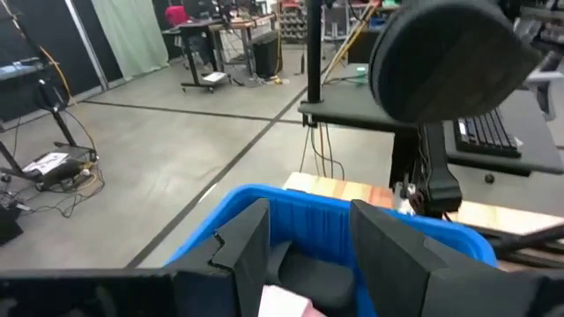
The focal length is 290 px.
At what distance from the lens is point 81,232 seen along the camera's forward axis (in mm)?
2076

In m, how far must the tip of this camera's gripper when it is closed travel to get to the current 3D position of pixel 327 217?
0.421

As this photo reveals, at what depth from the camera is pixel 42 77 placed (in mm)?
2511

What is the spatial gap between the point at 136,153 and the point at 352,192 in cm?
279.1

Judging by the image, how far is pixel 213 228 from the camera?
0.506 m

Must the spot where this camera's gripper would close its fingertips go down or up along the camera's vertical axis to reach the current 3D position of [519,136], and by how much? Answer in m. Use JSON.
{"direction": "up", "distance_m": 0.097}

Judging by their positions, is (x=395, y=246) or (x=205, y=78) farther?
(x=205, y=78)

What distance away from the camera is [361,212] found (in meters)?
0.091

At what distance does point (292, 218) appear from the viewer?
0.559m

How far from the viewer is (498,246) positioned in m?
0.591

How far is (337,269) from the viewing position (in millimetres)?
504

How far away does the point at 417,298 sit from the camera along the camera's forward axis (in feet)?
0.205

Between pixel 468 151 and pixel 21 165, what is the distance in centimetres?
373.6

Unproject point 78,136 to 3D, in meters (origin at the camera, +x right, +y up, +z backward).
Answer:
(-2.487, 0.306, -3.420)

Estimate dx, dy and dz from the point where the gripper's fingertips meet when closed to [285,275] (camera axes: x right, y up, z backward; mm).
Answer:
(-7, -186, -404)

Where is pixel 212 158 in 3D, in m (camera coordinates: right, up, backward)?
(-0.700, 0.032, -2.794)

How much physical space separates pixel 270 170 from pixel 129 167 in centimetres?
140.7

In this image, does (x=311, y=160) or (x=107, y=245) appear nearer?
(x=107, y=245)

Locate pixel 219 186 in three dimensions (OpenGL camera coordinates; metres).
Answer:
(-0.541, -0.209, -2.395)

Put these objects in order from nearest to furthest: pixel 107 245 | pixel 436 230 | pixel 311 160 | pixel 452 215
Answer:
pixel 436 230
pixel 452 215
pixel 107 245
pixel 311 160

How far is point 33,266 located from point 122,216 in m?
0.581

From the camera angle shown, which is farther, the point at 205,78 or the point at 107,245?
the point at 205,78

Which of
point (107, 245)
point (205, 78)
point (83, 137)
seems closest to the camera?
point (107, 245)

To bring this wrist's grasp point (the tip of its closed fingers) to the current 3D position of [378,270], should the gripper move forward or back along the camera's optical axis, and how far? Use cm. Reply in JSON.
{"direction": "back", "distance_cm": 2.9}

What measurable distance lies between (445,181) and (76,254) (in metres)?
2.245

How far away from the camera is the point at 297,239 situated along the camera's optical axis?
58.1 centimetres

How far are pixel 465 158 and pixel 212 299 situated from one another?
3.166 feet
